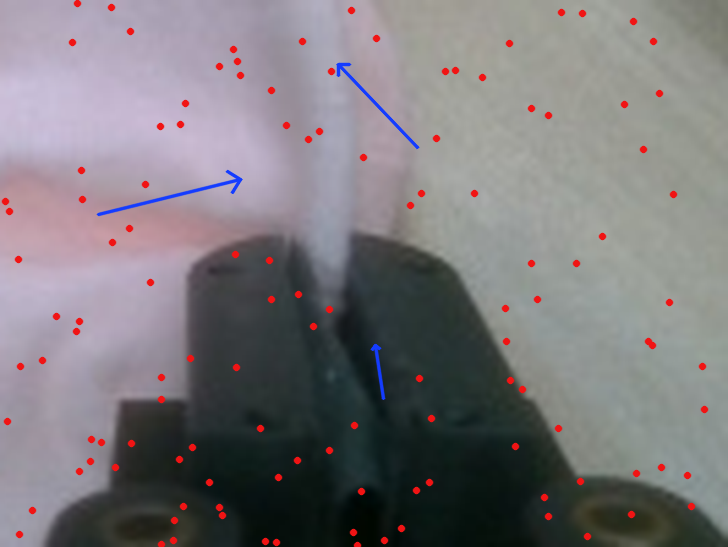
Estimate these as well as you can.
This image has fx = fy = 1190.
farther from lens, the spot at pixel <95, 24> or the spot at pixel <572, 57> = The spot at pixel <572, 57>.
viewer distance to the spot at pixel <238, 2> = 11 cm.
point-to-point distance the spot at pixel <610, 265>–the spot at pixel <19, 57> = 6 cm.
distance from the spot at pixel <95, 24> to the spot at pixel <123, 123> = 1 cm.
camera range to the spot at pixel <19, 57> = 12 cm.
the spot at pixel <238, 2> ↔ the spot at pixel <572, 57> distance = 4 cm.
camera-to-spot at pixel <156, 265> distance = 11 cm.
